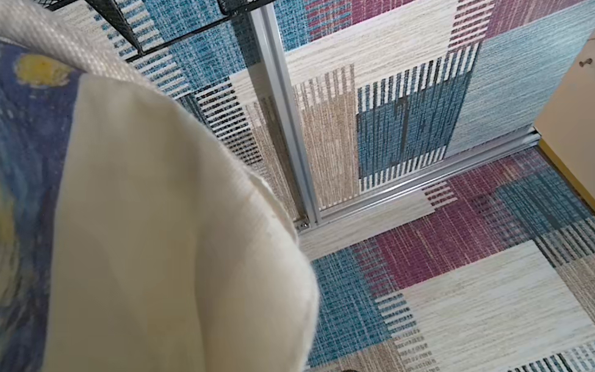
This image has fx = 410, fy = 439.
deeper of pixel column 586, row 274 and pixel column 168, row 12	pixel column 586, row 274
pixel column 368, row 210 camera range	43.2 in
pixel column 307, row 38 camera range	23.4 in
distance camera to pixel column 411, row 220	42.6 in
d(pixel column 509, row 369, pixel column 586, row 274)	9.9 in
